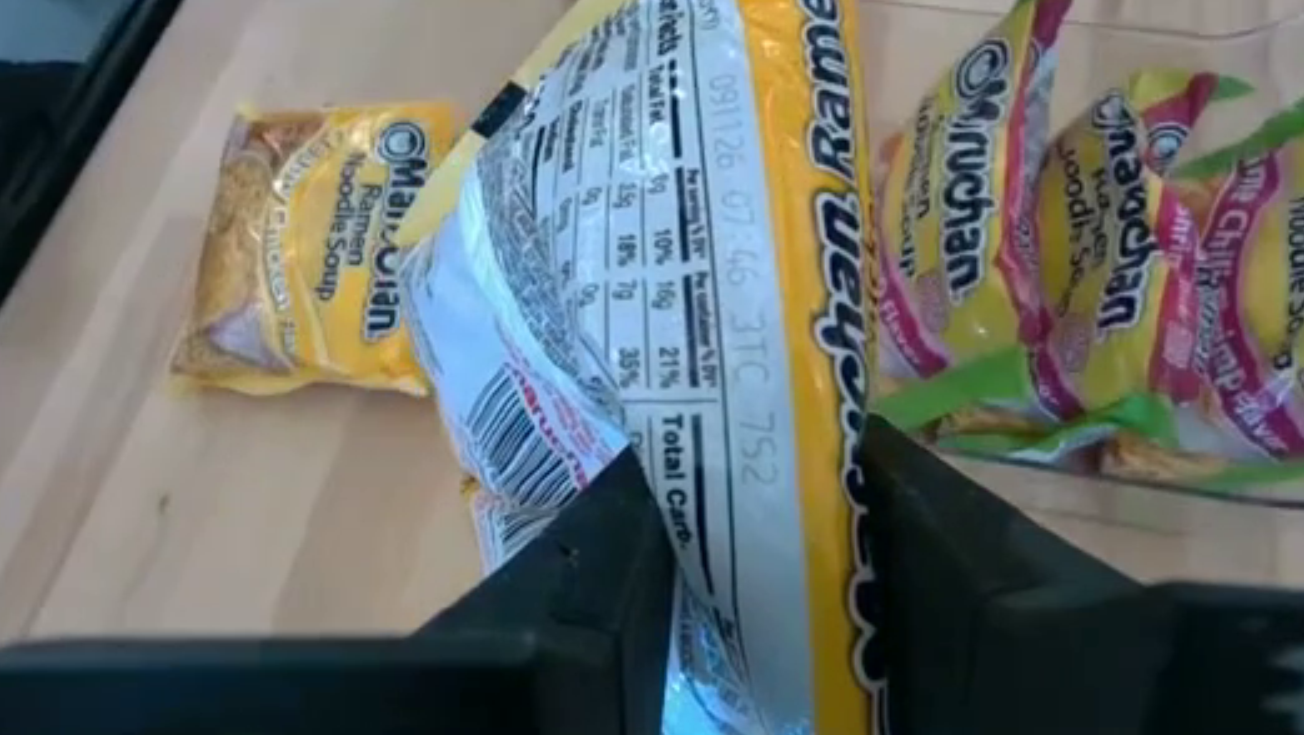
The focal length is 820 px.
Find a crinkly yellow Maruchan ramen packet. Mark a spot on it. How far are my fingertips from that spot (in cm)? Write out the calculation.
Where the fingertips would meet: at (737, 478), depth ≈ 10.9 cm
Crinkly yellow Maruchan ramen packet: at (296, 323), depth ≈ 31.4 cm
Ahead = object depth - fingertip depth = 31.4 - 10.9 = 20.5 cm
Right of the fingertips ≈ -15.1 cm
Down from the fingertips ≈ -2.5 cm
Total distance = √(ahead² + right² + down²) = √(20.5² + (-15.1)² + (-2.5)²) = 25.6 cm
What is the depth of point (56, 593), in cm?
31.3
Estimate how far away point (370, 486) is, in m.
0.323
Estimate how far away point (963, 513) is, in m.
0.078
